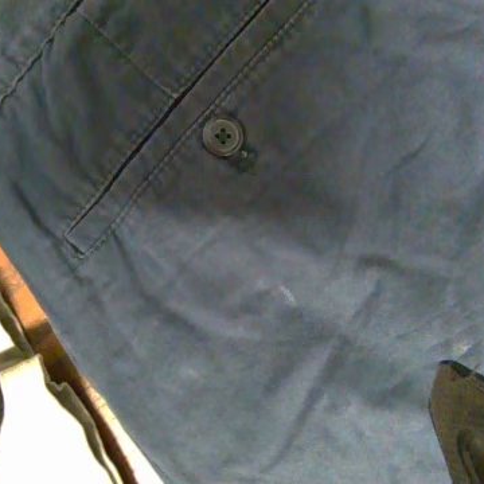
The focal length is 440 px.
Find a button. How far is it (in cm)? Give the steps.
Location: (223, 132)
Edge pixels: (223, 116), (223, 156)
Apparent span = 156 - 116 = 40 px
Real span ≈ 1.5 cm
Distance = focal length * real span / apparent span = 440 * 1.5 / 40 = 16.5 cm
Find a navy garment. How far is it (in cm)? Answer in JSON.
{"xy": [262, 297], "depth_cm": 16.6}
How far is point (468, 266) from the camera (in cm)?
15.5
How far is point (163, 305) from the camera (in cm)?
17.1
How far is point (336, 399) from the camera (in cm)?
16.4
